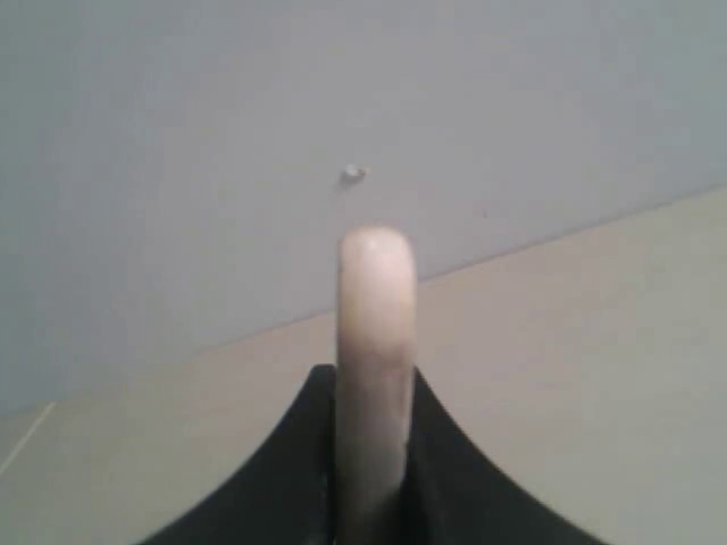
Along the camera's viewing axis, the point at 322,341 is 52.2 cm out.
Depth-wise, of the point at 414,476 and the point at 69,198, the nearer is the point at 414,476.
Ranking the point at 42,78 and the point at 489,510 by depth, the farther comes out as the point at 42,78.
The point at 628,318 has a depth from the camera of 36.6 cm.
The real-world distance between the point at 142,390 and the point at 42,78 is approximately 33.8 cm.
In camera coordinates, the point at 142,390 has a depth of 62.6 cm.
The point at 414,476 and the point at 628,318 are 32.9 cm apart.
